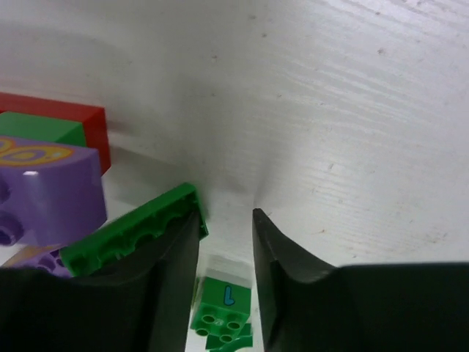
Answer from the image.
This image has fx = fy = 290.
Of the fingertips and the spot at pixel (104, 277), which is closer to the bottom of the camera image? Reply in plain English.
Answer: The spot at pixel (104, 277) is closer to the bottom edge than the fingertips.
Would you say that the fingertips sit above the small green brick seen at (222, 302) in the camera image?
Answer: Yes.
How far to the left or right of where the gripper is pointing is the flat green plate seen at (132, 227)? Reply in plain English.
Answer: Close to 4.2 centimeters left.
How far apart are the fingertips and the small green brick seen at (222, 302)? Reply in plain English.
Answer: About 6.2 centimeters straight-line.
